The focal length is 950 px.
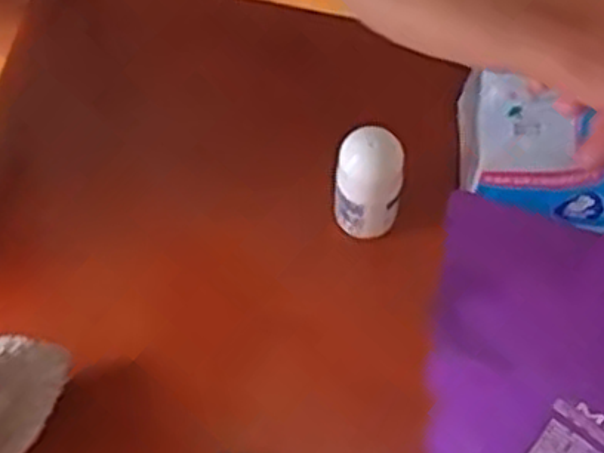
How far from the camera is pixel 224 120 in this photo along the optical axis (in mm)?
665

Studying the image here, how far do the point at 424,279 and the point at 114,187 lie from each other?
220mm

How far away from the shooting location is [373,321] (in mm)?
602

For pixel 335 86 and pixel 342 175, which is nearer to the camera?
pixel 342 175

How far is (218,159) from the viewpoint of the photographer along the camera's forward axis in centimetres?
65.8

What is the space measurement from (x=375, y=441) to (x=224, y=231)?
171mm

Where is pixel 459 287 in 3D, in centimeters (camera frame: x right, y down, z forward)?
(5.2, 2.0, 31.0)

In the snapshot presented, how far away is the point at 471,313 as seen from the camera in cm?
31.6

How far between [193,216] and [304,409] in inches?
6.01

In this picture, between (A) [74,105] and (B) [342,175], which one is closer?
(B) [342,175]

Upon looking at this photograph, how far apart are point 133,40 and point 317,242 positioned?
0.667ft

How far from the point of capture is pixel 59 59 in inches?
27.06

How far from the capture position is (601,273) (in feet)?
0.858

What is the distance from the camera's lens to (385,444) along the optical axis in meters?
0.568

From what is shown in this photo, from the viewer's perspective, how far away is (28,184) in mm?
659

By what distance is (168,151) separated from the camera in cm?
66.3

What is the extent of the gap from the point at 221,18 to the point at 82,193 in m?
0.159

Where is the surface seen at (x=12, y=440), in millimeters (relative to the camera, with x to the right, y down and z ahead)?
(-163, 121, 558)

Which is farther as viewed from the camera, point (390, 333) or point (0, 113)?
point (0, 113)

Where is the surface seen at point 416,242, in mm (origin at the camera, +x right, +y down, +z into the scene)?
(75, 10, 619)

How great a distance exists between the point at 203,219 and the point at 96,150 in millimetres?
92
